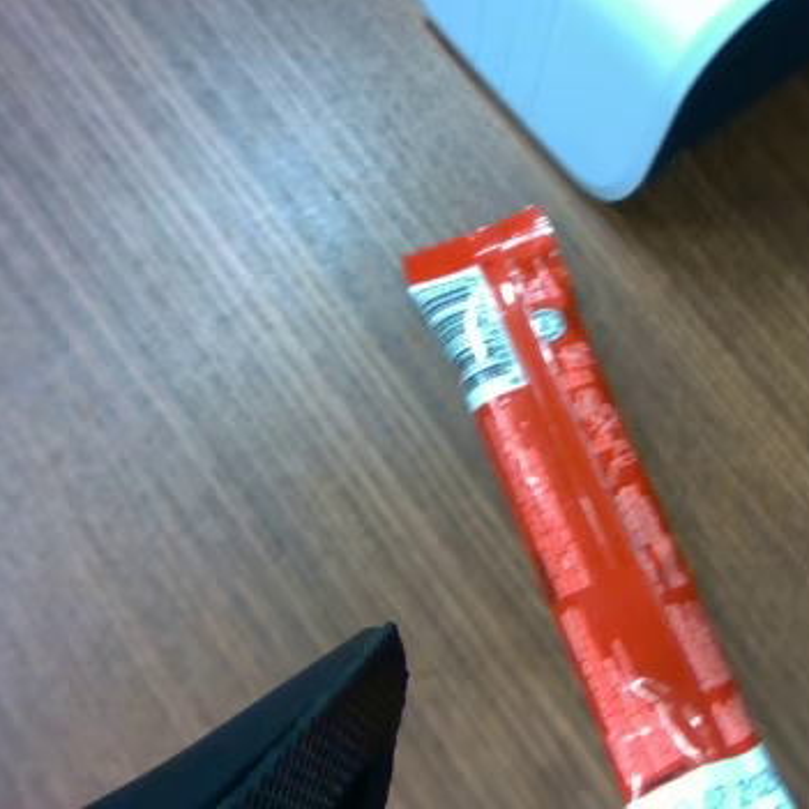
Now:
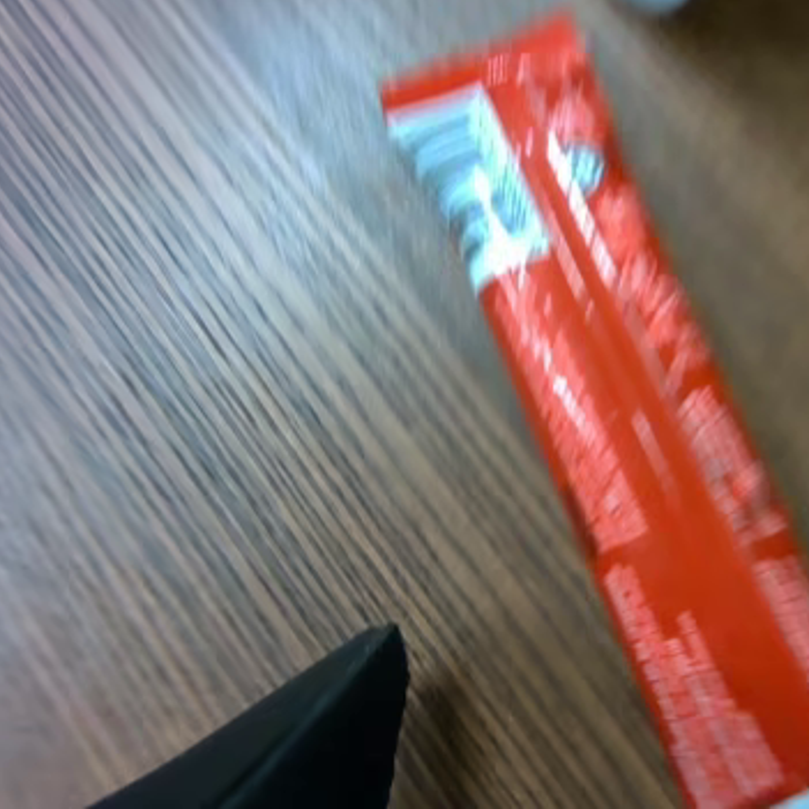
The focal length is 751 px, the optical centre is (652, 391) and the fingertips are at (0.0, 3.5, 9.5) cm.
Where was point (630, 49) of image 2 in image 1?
[587, 225]
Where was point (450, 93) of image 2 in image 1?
[455, 267]
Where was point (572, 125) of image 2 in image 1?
[543, 294]
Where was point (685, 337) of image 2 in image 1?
[621, 447]
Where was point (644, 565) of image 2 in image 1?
[589, 608]
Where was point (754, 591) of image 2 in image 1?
[665, 625]
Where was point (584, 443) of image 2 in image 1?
[548, 523]
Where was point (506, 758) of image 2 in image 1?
[491, 747]
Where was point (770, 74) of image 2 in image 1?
[687, 249]
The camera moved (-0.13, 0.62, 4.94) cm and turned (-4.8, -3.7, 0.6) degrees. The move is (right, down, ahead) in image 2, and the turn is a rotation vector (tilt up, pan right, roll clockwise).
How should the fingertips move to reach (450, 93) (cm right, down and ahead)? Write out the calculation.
Match in image 1: (455, 267)
Lens distortion: small
Corrected for the turn = (455, 267) rotated by (4.8, 3.7, -0.6) degrees = (502, 205)
Disparity in y = 205 - 93 = 112 px
Pixels from centre = 205 - 391 = -186 px
Depth = (focal length * move down - pixels from centre * move ahead) / disparity = (751 * 0.62 - (-186) * 4.94) / 112 = (465.62 - (-918.84)) / 112 = 1384.46 / 112 = 12.4 cm
Right of the camera = (x - centre x) * depth / focal length = (450 - 652) * 12.4 / 751 = -3.3 cm
Down from the camera = (y - centre y) * depth / focal length = (93 - 391) * 12.4 / 751 = -4.9 cm
From the fingertips = (right, down, depth) - fingertips = (-3.3, -4.9, 12.4) - (0.0, 3.5, 9.5) = (-3.3, -8.4, 2.9) cm
Between the fingers? no
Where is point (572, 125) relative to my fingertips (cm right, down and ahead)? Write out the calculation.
Match in image 1: (543, 294)
Lens distortion: small
Corrected for the turn = (543, 294) rotated by (4.8, 3.7, -0.6) degrees = (590, 231)
Disparity in y = 231 - 125 = 106 px
Pixels from centre = 231 - 391 = -160 px
Depth = (focal length * move down - pixels from centre * move ahead) / disparity = (751 * 0.62 - (-160) * 4.94) / 106 = (465.62 - (-790.4)) / 106 = 1256.02 / 106 = 11.8 cm
Right of the camera = (x - centre x) * depth / focal length = (572 - 652) * 11.8 / 751 = -1.3 cm
Down from the camera = (y - centre y) * depth / focal length = (125 - 391) * 11.8 / 751 = -4.2 cm
From the fingertips = (right, down, depth) - fingertips = (-1.3, -4.2, 11.8) - (0.0, 3.5, 9.5) = (-1.3, -7.7, 2.3) cm
Between the fingers? no
